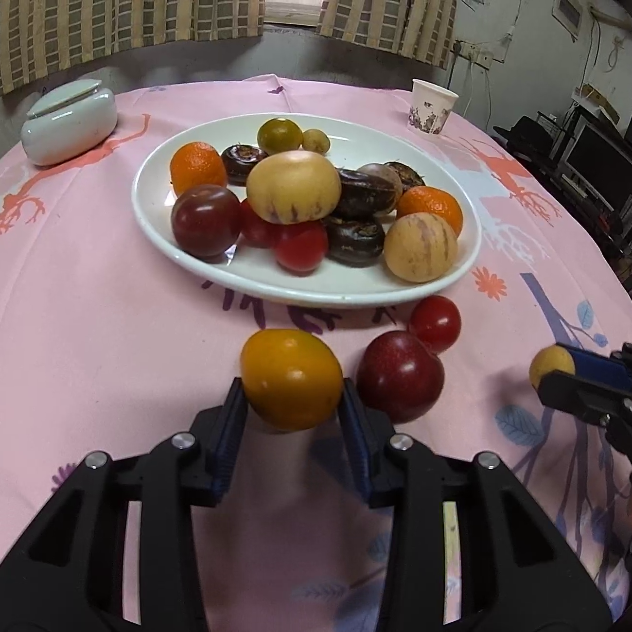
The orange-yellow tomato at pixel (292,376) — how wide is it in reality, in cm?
3.6 cm
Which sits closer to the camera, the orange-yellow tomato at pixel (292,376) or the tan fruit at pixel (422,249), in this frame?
The orange-yellow tomato
